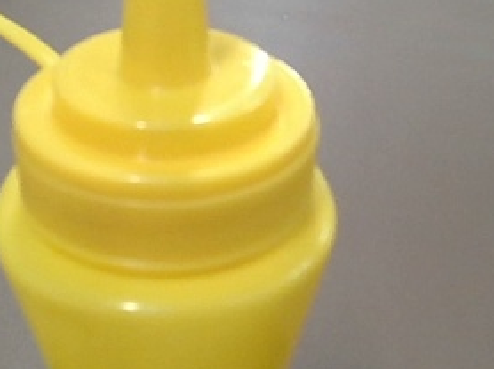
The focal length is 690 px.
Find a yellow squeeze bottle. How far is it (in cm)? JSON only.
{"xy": [164, 217], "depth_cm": 6.7}
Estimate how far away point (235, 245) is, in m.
0.07
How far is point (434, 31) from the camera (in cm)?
55.1
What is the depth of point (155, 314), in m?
0.07
